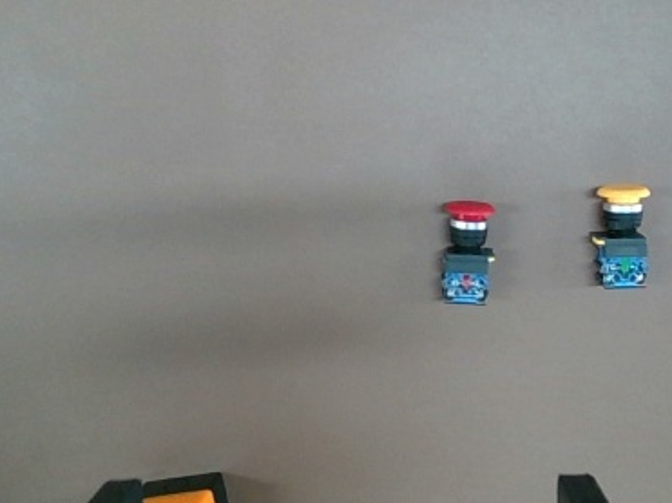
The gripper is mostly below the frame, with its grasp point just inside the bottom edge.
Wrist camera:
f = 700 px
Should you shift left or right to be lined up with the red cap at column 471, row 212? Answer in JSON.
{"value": "right"}
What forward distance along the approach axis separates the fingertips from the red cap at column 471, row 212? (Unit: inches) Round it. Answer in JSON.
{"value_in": 15}
